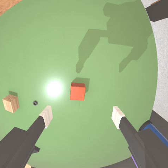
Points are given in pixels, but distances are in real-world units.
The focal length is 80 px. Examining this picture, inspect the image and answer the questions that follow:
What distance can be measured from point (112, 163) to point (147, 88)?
0.750 meters

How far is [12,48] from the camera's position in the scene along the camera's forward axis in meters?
0.157

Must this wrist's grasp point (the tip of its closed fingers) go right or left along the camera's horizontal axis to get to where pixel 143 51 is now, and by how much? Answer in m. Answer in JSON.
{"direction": "right", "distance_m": 0.201}

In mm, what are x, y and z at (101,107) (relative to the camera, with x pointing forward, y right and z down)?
(237, 54, 72)

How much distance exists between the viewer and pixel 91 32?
17.5cm

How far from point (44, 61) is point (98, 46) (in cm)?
14.2

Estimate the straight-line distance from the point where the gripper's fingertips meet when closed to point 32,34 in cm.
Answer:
22.4

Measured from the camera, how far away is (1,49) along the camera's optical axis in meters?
0.148

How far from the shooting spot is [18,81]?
18.7 centimetres

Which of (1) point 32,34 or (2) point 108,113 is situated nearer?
(1) point 32,34

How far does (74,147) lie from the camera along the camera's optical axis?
292 millimetres

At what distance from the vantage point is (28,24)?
145mm

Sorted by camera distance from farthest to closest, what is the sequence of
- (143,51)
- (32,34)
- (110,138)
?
1. (110,138)
2. (143,51)
3. (32,34)

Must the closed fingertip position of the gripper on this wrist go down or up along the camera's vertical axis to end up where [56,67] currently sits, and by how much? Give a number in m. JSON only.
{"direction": "up", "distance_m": 0.081}

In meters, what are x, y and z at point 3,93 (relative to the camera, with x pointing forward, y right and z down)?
(0.190, -0.297, 0.037)

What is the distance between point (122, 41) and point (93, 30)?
86mm

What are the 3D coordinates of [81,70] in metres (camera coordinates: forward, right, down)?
(0.200, -0.007, -0.033)

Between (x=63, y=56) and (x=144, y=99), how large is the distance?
1.057 feet

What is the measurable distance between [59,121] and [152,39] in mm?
445

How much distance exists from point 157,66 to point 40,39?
0.408m

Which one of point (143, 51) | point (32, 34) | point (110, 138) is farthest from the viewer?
point (110, 138)

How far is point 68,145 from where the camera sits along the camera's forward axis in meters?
0.282

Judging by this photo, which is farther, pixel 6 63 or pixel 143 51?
pixel 143 51

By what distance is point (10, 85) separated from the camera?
0.187m

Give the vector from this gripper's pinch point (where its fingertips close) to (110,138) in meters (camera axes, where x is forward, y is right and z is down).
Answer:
(0.191, 0.121, 0.205)

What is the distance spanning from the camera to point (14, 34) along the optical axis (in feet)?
0.477
